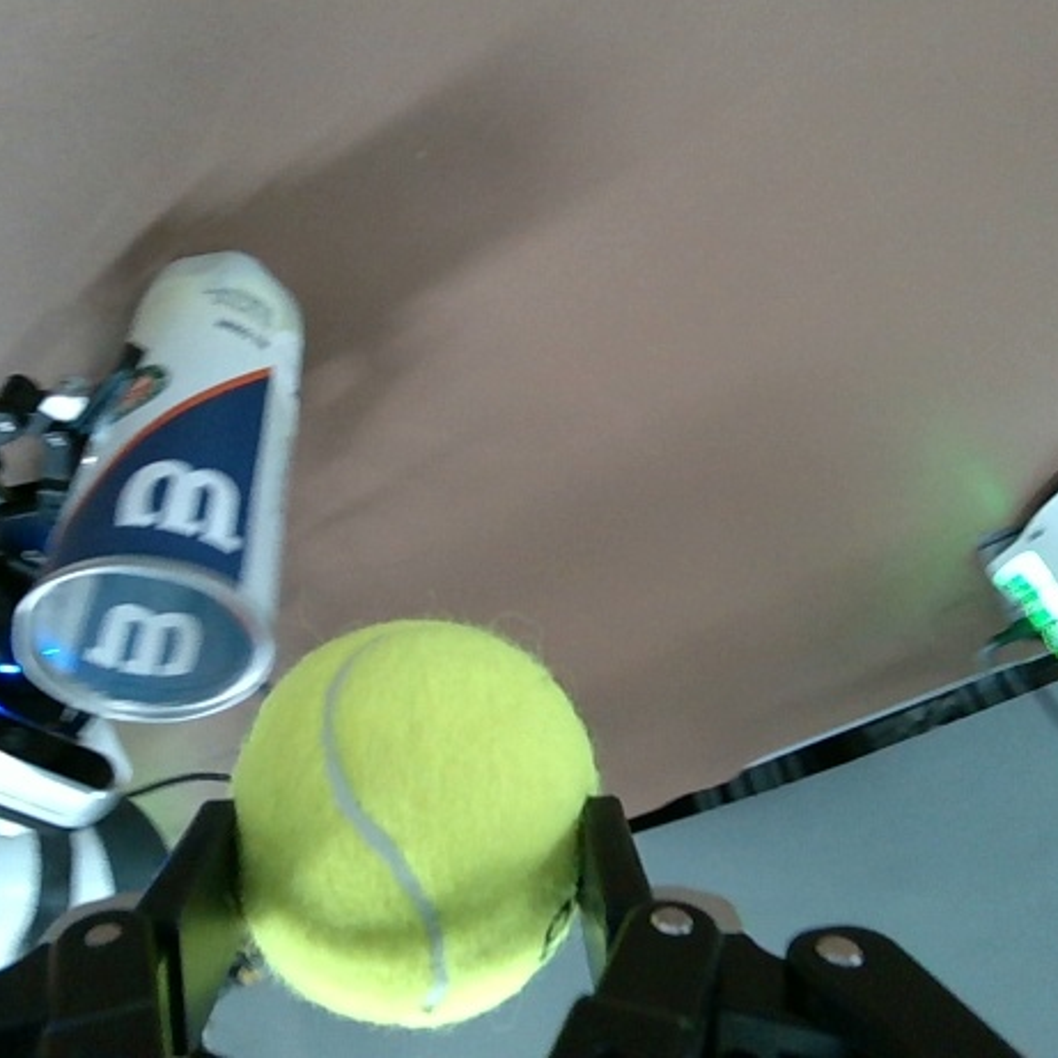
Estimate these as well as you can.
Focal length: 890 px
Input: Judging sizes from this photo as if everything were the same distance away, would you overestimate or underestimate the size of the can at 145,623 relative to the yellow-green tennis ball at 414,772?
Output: Underestimate
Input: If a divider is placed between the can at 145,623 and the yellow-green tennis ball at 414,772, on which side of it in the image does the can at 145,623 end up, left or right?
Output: Left
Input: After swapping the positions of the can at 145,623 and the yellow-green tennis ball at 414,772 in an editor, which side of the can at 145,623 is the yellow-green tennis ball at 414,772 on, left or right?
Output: Left
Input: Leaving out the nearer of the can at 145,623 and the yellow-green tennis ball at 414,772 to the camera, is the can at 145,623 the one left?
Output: Yes
